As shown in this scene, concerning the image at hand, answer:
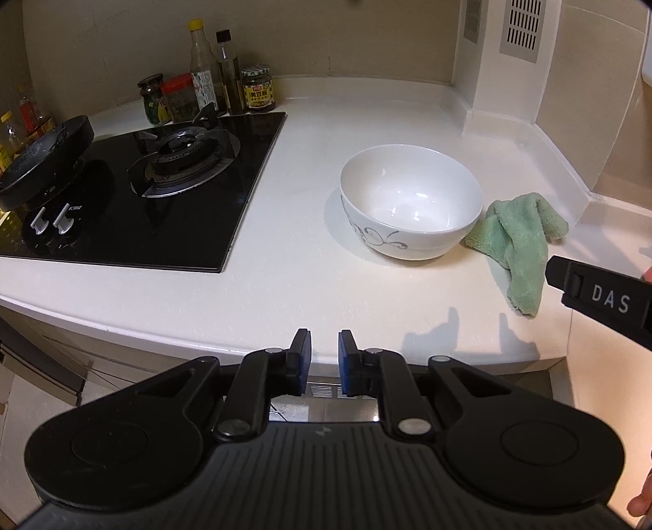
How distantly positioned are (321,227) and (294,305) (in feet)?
0.359

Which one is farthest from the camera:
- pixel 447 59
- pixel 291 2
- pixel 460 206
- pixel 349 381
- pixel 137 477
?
pixel 447 59

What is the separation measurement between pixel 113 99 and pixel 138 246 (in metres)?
0.610

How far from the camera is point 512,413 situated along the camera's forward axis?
57 millimetres

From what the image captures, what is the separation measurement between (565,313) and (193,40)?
0.765 m

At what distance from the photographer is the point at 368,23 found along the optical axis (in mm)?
478

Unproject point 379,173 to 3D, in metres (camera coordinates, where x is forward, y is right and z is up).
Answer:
(0.359, 0.064, 0.112)

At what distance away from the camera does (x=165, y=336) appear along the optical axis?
27.6 centimetres

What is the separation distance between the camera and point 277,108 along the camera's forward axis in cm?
59.3

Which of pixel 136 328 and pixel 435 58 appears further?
pixel 435 58

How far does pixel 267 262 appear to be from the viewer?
331 millimetres

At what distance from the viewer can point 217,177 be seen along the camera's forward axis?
43.0 cm

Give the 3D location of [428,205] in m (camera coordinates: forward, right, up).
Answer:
(0.354, 0.124, 0.072)

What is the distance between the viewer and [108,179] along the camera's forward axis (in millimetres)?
466

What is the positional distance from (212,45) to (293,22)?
175 mm

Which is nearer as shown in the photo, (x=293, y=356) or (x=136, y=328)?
(x=293, y=356)

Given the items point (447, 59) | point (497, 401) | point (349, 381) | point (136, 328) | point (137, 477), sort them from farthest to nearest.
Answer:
point (447, 59) > point (136, 328) > point (349, 381) > point (497, 401) > point (137, 477)

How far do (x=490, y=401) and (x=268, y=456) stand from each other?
53 millimetres

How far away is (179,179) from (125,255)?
0.489 feet

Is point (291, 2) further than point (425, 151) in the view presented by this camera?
Yes

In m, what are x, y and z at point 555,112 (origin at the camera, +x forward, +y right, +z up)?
(0.384, 0.411, 0.274)

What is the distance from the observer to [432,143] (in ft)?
1.598

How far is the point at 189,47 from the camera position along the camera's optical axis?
51.9 centimetres
